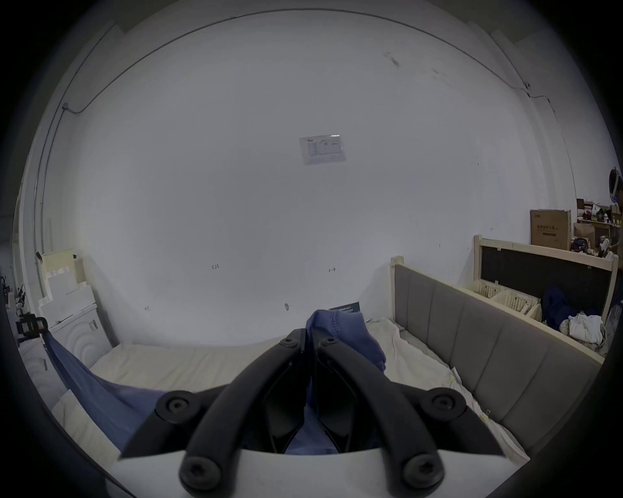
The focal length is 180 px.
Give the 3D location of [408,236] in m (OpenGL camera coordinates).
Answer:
(0.567, 0.078, -0.990)

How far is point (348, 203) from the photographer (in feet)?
3.067

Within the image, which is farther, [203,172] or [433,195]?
[433,195]

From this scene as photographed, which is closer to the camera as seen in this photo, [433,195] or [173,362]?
[173,362]

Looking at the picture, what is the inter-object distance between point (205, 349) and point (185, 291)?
366 millimetres

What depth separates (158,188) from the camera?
0.810m

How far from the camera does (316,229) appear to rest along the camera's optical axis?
936 millimetres

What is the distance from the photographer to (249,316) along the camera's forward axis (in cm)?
95.0

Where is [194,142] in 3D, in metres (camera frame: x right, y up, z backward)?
(-0.676, 0.616, -0.805)

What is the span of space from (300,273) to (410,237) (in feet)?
2.219

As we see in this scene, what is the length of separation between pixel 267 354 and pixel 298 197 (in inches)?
35.03

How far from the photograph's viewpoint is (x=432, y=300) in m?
0.582

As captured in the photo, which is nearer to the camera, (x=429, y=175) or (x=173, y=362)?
(x=173, y=362)

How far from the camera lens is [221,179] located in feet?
2.804

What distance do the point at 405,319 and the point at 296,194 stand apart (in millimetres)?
824

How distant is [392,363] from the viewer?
0.587 meters

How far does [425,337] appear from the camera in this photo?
24.08 inches

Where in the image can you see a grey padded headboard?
(471, 344)
